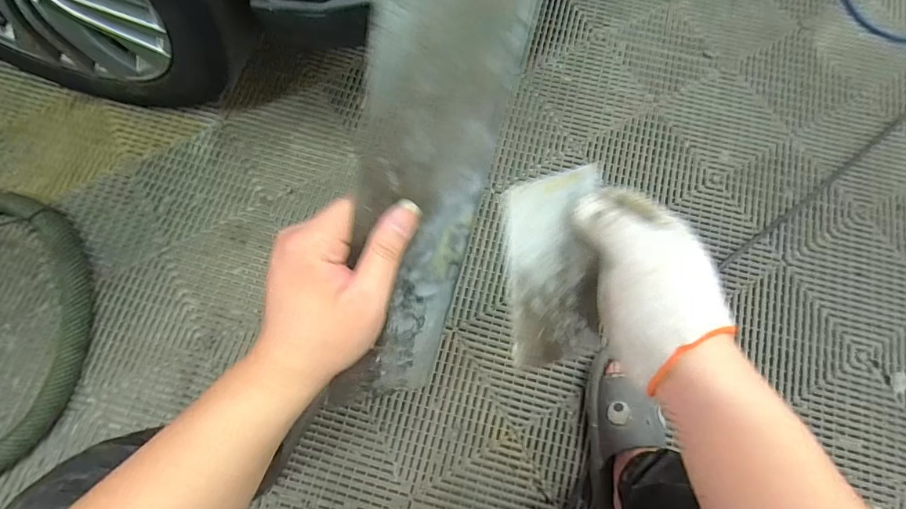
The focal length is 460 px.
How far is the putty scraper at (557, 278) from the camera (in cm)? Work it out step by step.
Edge pixels: (552, 173), (551, 363)
Physical span ≈ 13.3 cm
Span in the image = √((552 − 551)² + (363 − 173)²) = 190 px
Distance = focal length × physical span / span in the image = 460 × 13.3 / 190 = 32.2 cm
